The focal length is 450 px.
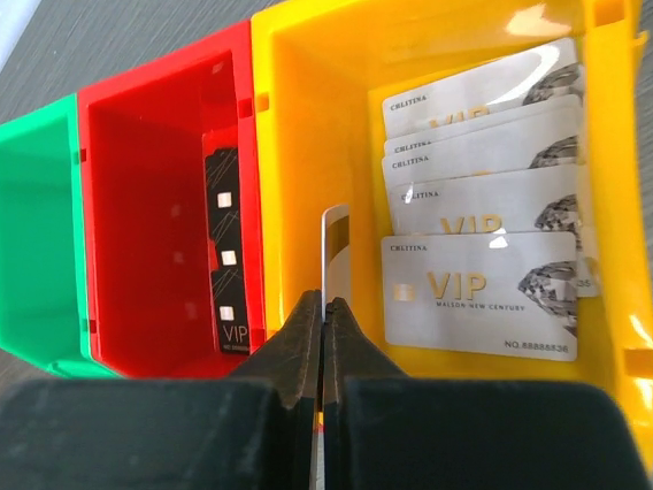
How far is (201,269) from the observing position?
28.7cm

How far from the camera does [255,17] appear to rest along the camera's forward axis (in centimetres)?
17.1

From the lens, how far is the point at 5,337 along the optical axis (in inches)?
11.72

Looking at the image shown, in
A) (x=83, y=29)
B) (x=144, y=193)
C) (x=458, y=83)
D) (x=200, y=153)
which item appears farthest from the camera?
(x=83, y=29)

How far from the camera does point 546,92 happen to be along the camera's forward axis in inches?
7.17

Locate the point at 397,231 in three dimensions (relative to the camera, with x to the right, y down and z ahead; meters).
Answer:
(0.034, -0.006, 0.218)

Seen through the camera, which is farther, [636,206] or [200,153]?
[200,153]

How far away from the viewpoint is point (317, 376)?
0.272 ft

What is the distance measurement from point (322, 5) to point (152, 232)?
161 millimetres

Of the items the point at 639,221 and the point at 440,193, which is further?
the point at 440,193

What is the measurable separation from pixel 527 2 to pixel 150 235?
8.43 inches

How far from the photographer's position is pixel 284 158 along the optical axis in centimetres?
16.9

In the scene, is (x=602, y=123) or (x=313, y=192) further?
(x=313, y=192)

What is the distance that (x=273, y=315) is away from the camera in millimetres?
166

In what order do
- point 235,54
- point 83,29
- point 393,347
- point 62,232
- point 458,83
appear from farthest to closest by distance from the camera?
1. point 83,29
2. point 62,232
3. point 393,347
4. point 458,83
5. point 235,54

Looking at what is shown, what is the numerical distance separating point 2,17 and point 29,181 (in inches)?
9.72

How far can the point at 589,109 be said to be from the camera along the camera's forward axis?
114mm

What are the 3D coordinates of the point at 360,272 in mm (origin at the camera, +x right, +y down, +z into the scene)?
(16, 13, 210)

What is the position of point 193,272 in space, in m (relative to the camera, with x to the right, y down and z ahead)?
(-0.083, 0.017, 0.282)

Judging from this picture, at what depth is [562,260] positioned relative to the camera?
0.18 meters

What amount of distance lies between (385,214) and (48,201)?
0.25 meters

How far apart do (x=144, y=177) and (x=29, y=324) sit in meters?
0.15

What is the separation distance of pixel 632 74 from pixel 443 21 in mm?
73
